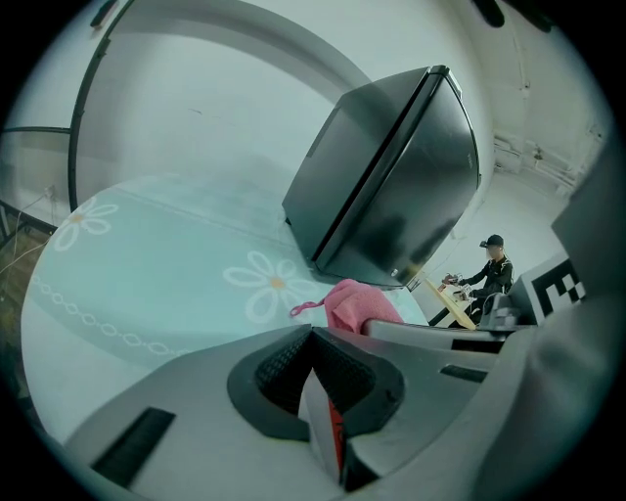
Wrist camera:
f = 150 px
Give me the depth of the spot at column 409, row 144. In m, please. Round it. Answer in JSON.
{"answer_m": 0.17}
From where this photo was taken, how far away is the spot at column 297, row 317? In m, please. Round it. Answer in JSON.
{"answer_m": 0.19}
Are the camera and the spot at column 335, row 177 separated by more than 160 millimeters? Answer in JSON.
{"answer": true}
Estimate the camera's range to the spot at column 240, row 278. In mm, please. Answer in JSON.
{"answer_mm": 198}
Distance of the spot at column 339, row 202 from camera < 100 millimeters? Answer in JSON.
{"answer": false}
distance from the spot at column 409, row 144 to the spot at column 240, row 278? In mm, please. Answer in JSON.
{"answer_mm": 319}
